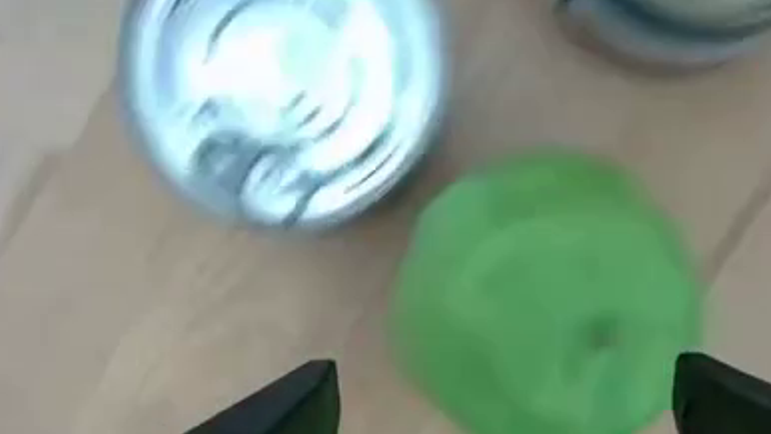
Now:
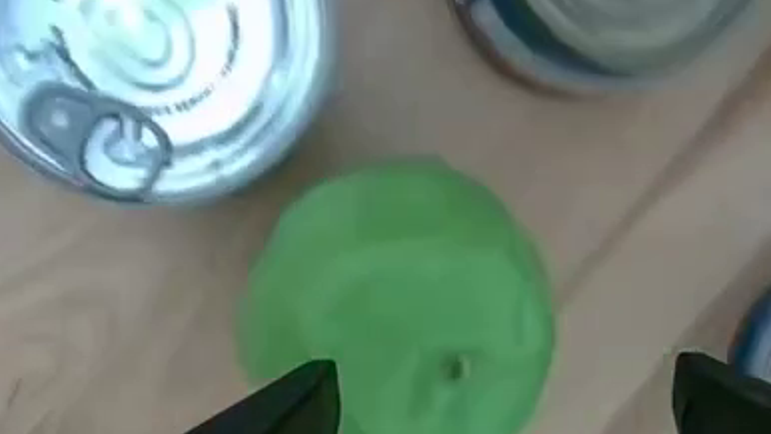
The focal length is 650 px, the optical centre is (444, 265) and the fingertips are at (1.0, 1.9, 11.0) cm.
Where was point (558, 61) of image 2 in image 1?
[667, 36]
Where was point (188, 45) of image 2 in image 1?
[319, 86]
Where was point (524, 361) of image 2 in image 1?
[674, 319]
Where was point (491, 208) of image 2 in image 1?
[618, 182]
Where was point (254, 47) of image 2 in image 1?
[377, 77]
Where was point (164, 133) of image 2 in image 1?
[308, 163]
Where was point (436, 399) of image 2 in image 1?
[587, 366]
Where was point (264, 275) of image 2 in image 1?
[407, 277]
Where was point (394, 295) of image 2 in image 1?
[533, 270]
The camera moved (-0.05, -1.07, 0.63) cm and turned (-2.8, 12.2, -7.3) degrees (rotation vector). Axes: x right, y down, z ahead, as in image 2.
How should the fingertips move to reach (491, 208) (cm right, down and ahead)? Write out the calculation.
In image 1: (618, 182)
Lens distortion: small
Corrected for the turn = (618, 182) rotated by (2.8, -12.2, 7.3) degrees = (487, 166)
Shift in y = 166 − 208 = -42 px
Pixels from centre = 166 − 265 = -99 px
Depth = (focal length × move down − pixels from centre × move ahead) / shift = (650 × (-1.07) − (-99) × 0.63) / (-42) = (-695.5 − (-62.37)) / (-42) = -633.13 / (-42) = 15.1 cm
Right of the camera = (x − centre x) × depth / focal length = (491 − 444) × 15.1 / 650 = 1.1 cm
Down from the camera = (y − centre y) × depth / focal length = (208 − 265) × 15.1 / 650 = -1.3 cm
Offset = (right, down, depth) − fingertips = (1.1, -1.3, 15.1) − (1.0, 1.9, 11.0) = (0.1, -3.2, 4.1) cm
Would the fingertips close on that exact spot? no
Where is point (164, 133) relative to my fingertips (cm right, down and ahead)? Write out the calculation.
In image 1: (308, 163)
Lens distortion: small
Corrected for the turn = (308, 163) rotated by (2.8, -12.2, 7.3) degrees = (170, 95)
Shift in y = 95 − 133 = -38 px
Pixels from centre = 95 − 265 = -170 px
Depth = (focal length × move down − pixels from centre × move ahead) / shift = (650 × (-1.07) − (-170) × 0.63) / (-38) = (-695.5 − (-107.1)) / (-38) = -588.4 / (-38) = 15.5 cm
Right of the camera = (x − centre x) × depth / focal length = (164 − 444) × 15.5 / 650 = -6.7 cm
Down from the camera = (y − centre y) × depth / focal length = (133 − 265) × 15.5 / 650 = -3.1 cm
Offset = (right, down, depth) − fingertips = (-6.7, -3.1, 15.5) − (1.0, 1.9, 11.0) = (-7.7, -5.0, 4.5) cm
Would the fingertips close on that exact spot? no
